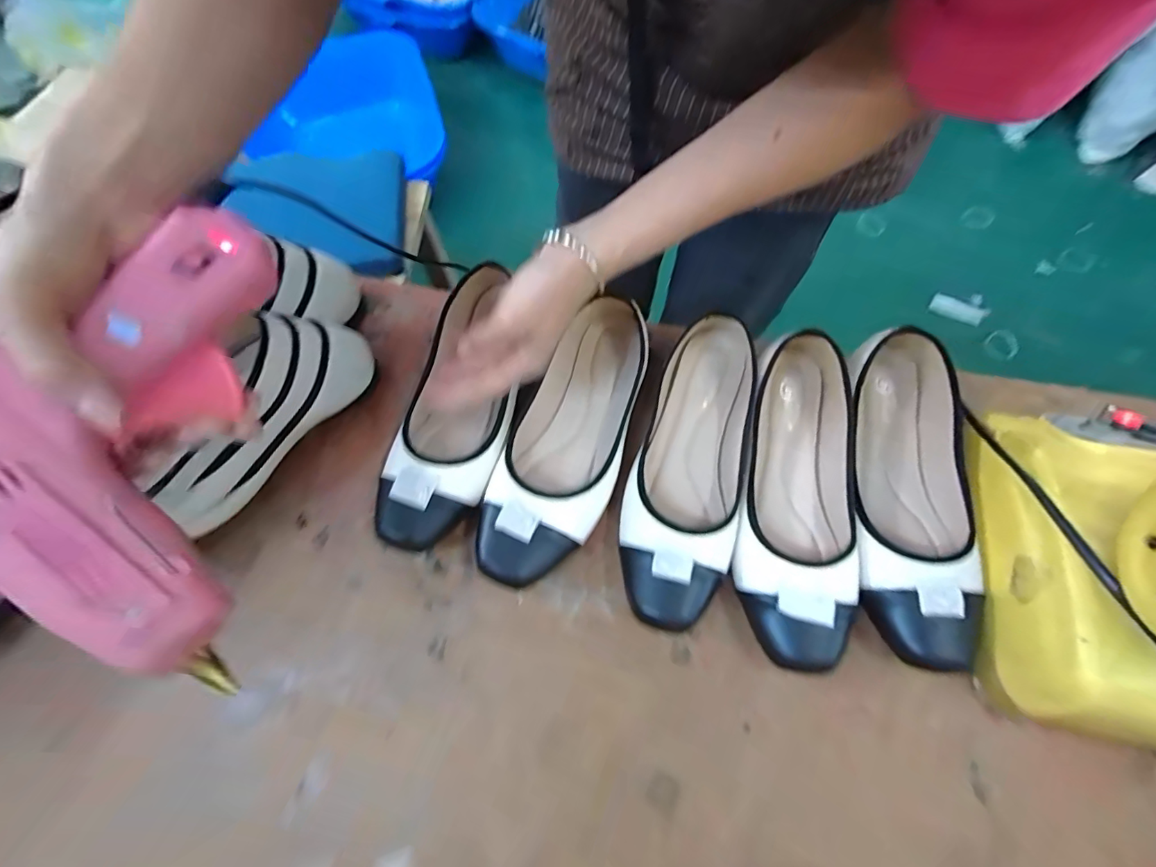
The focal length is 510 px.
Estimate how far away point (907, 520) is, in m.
0.342
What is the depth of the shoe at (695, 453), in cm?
38.8
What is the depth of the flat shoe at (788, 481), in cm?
37.1
